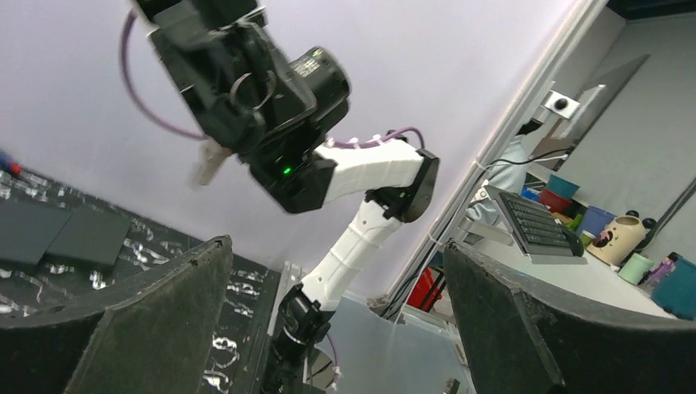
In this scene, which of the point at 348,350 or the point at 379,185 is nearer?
the point at 379,185

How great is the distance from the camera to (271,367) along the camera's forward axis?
61.3cm

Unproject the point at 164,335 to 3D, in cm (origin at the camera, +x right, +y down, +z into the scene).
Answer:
(-4.6, 3.5, 9.2)

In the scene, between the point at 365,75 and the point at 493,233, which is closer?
the point at 365,75

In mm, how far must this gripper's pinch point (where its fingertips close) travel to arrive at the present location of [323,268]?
444

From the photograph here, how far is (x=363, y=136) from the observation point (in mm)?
781

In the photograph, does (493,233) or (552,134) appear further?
(493,233)

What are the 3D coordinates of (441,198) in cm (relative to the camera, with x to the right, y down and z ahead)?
(23.7, -0.5, 84.6)

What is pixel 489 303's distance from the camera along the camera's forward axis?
0.102m

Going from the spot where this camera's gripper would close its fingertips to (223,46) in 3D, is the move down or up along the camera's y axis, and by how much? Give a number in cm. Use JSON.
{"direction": "up", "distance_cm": 10.4}

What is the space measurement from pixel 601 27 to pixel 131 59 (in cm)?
394.2

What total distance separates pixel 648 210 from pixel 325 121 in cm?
286.8

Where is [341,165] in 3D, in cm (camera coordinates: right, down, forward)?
(0.0, -3.8, 39.1)

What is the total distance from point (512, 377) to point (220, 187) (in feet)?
2.651

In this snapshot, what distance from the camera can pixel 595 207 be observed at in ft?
8.463

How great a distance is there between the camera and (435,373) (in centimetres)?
81.7

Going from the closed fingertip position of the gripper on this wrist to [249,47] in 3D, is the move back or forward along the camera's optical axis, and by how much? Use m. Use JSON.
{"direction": "forward", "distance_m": 0.058}

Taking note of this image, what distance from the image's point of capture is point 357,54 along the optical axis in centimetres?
71.3

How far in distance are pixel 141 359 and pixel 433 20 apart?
0.762 meters

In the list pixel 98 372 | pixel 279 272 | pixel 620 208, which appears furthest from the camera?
pixel 620 208

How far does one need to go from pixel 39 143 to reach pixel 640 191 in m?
3.209

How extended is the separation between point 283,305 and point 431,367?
17.05 inches

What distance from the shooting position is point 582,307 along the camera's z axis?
7.4 cm

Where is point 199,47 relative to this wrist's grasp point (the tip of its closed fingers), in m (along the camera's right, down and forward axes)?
(-0.079, -0.105, 0.051)

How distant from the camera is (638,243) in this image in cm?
219.7

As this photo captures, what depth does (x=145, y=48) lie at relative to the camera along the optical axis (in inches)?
27.95

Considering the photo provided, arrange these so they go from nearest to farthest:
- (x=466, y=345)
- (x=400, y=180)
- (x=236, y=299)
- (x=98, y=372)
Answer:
(x=98, y=372) < (x=466, y=345) < (x=400, y=180) < (x=236, y=299)
